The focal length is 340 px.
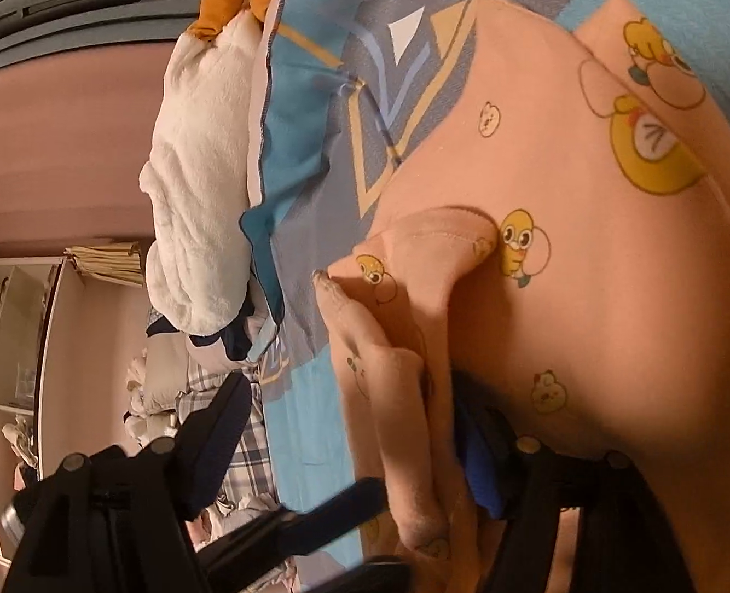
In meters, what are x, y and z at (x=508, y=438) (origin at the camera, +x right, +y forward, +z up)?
(0.038, 0.080, -0.038)

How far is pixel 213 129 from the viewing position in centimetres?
33.0

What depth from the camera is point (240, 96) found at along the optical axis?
0.322 meters

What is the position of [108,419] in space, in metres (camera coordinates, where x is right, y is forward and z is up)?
(-1.111, 1.104, -0.535)

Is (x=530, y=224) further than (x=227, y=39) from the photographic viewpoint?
No

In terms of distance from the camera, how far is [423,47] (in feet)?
0.463

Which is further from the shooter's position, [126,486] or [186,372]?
[186,372]

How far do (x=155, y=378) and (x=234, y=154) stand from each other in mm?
1087

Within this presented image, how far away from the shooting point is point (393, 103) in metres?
0.173

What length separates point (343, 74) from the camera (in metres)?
0.216

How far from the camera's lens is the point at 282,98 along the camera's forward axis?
22.9cm

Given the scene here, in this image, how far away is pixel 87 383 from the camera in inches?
44.05

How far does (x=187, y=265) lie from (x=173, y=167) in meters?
0.129

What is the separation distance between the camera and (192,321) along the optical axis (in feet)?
1.627

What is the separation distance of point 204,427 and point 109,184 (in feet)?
4.295

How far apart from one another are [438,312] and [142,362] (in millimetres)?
1414

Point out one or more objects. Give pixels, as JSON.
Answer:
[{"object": "garment", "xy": [593, 274]}, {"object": "folded-over sleeve", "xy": [392, 327]}]

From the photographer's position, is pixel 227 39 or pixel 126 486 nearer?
pixel 126 486
